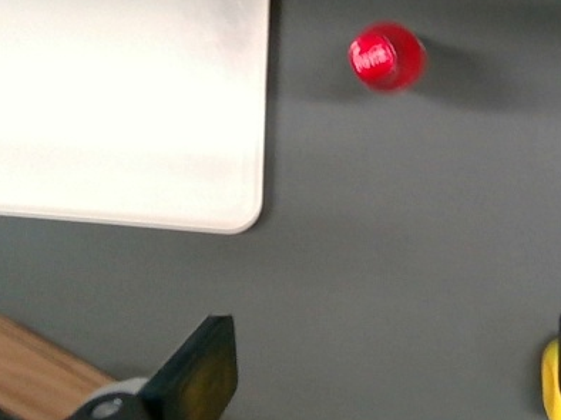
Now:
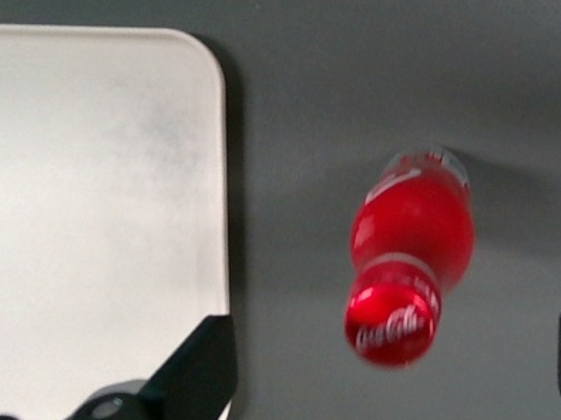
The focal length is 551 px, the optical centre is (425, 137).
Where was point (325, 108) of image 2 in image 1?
[336, 4]
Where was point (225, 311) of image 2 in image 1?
[262, 139]
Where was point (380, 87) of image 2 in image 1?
out of view
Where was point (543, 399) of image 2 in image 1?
[473, 208]
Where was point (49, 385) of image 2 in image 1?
[138, 190]
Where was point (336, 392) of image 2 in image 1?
[335, 200]
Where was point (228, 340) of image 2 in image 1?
on the gripper
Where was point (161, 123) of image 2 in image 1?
[226, 10]
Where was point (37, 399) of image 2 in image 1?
[130, 200]
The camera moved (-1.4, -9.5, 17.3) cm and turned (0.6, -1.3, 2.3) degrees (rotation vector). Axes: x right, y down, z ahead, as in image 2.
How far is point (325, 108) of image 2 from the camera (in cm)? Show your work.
In image 1: (336, 4)
Lens distortion: small
Corrected for the turn = (336, 4) rotated by (-0.6, 1.3, -2.3) degrees = (344, 14)
Disparity in y = 14 - 108 = -94 px
Pixels from centre = 14 - 137 = -123 px
Depth = (focal length * move down - pixels from centre * move ahead) / disparity = (551 * (-9.5) - (-123) * 17.3) / (-94) = (-5234.5 - (-2127.9)) / (-94) = -3106.6 / (-94) = 33.0 cm
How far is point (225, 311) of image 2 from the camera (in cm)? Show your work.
In image 1: (262, 139)
Lens distortion: small
Corrected for the turn = (262, 139) rotated by (-0.6, 1.3, -2.3) degrees = (276, 151)
Disparity in y = 151 - 311 = -160 px
Pixels from centre = 151 - 137 = 14 px
Depth = (focal length * move down - pixels from centre * move ahead) / disparity = (551 * (-9.5) - 14 * 17.3) / (-160) = (-5234.5 - 242.2) / (-160) = -5476.7 / (-160) = 34.2 cm
